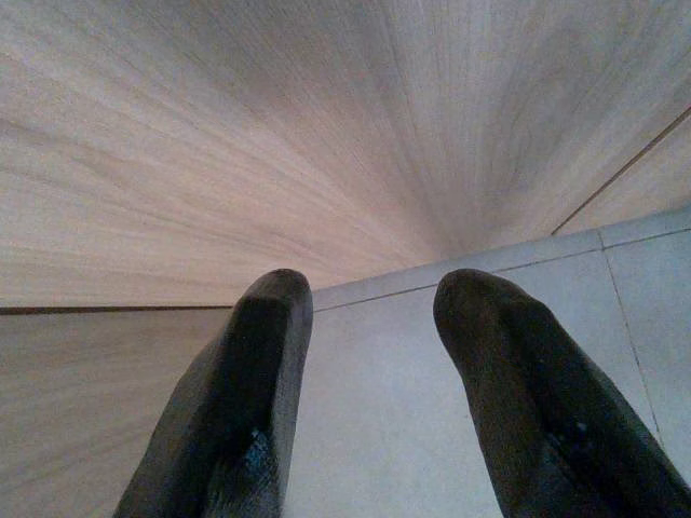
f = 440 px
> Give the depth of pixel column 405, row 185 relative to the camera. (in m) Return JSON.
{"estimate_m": 0.250}
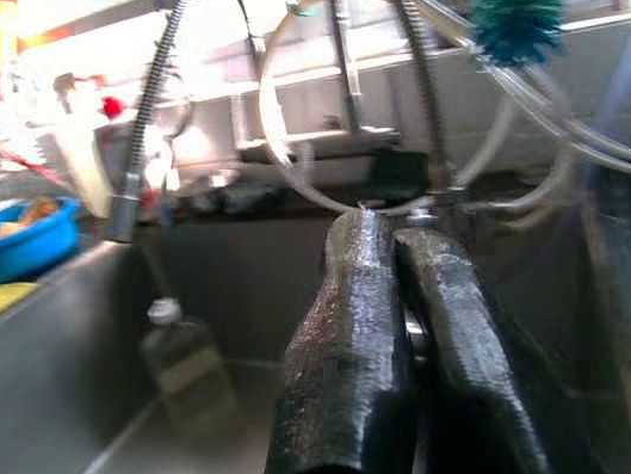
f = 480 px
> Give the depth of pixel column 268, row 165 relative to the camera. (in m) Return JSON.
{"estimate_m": 0.573}
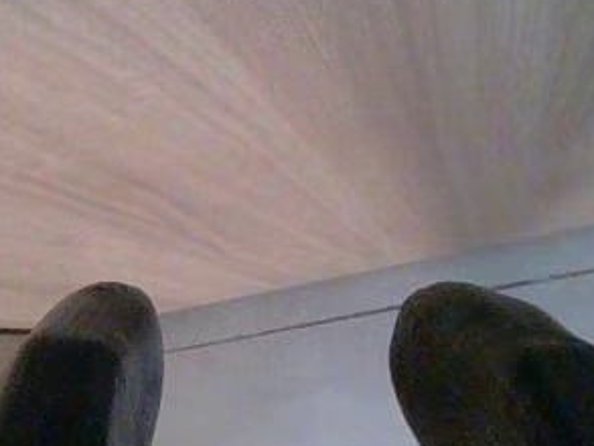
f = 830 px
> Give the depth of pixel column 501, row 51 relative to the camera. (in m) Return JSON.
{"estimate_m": 0.232}
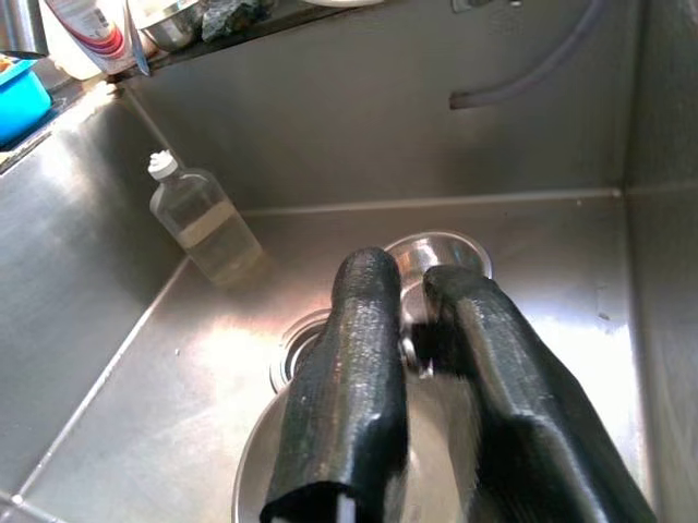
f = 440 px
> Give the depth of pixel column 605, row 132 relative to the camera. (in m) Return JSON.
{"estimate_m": 0.384}
